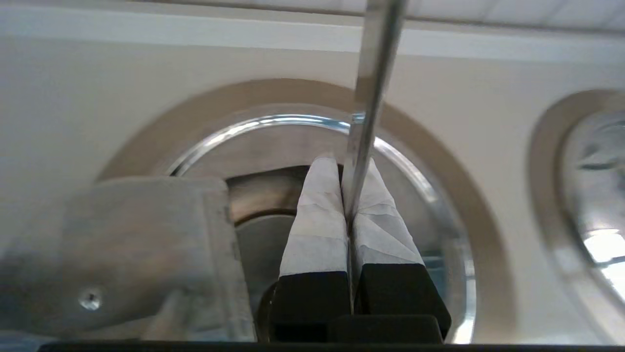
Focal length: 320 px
the surface at column 20, row 18 z distance from camera (cm) = 27
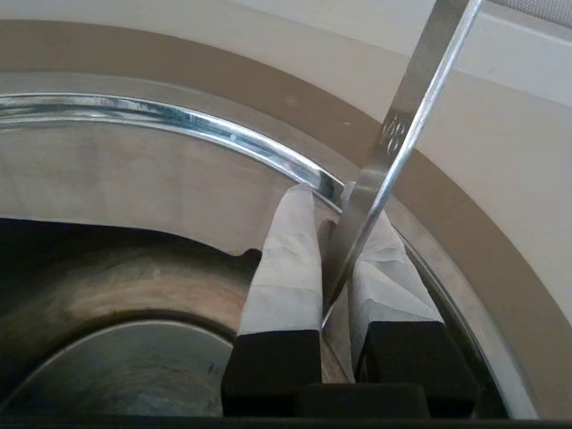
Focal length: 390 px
the surface at column 369, row 22 z distance from camera (cm) = 21
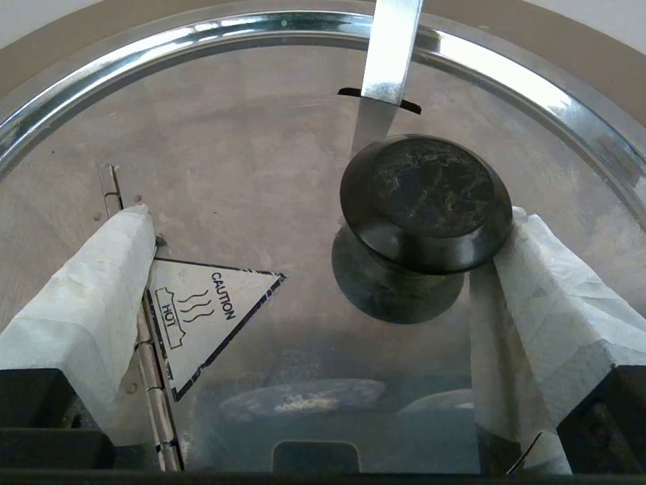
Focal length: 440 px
the stainless lid at pixel column 254, row 169 z distance from camera (cm) = 15
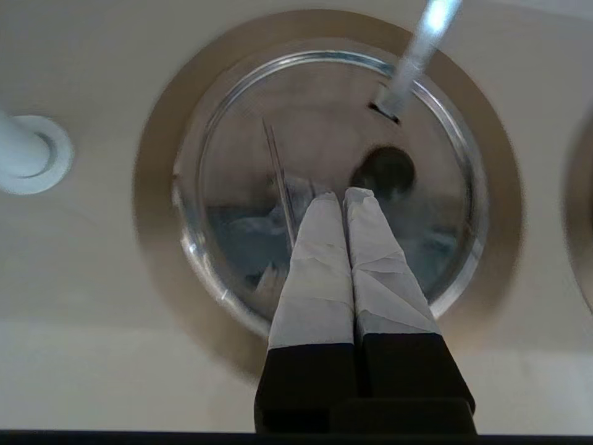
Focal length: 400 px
the surface at column 572, row 84 z distance from camera (cm) = 37
